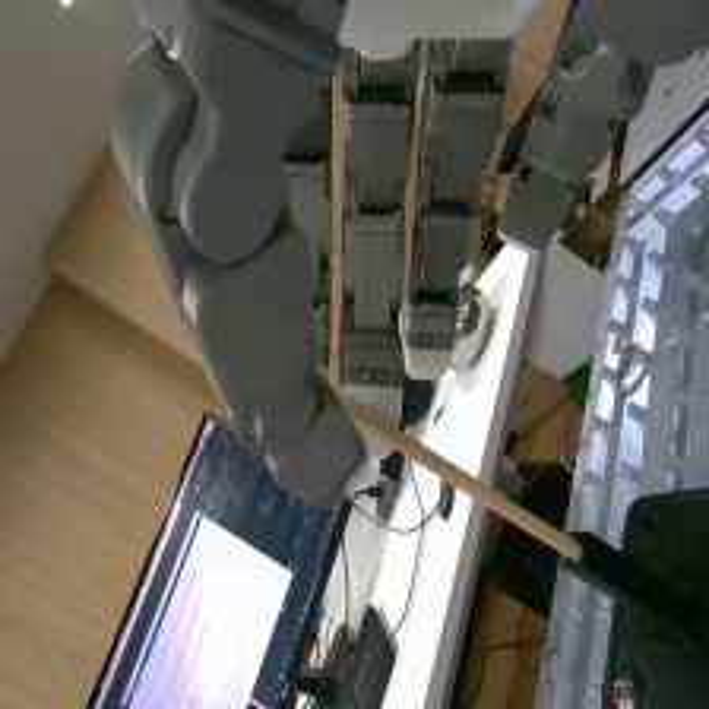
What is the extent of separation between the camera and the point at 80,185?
2522 mm

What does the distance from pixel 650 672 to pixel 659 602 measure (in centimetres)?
2.7

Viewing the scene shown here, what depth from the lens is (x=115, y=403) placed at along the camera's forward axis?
248.4cm

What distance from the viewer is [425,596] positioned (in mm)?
560

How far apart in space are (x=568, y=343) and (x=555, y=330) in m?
0.026

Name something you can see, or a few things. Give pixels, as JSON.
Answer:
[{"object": "chopstick", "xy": [473, 495]}]

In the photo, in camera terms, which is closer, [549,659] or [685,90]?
[549,659]

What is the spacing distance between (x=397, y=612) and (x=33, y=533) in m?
2.419

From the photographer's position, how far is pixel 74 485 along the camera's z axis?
92.10 inches

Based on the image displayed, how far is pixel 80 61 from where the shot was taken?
7.185 ft

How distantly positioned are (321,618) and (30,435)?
2139mm

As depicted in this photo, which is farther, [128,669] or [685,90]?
[128,669]

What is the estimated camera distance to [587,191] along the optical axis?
6.176 feet

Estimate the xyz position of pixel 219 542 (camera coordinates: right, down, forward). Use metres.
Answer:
(-0.265, 0.273, 0.823)

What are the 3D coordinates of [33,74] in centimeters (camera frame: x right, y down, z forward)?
(-148.4, -95.6, 196.2)

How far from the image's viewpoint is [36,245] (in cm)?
235.5

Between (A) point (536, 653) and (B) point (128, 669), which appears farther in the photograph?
(A) point (536, 653)

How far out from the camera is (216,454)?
858 millimetres
